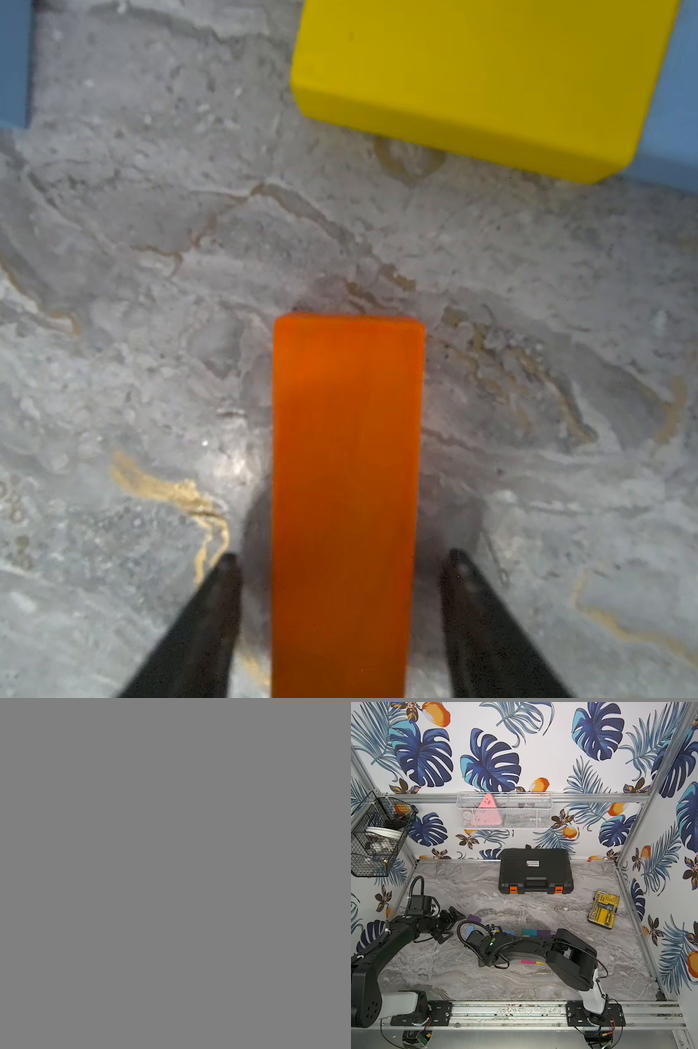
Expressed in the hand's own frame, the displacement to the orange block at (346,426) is 0.001 metres to the left, 0.041 metres up and 0.001 metres back.
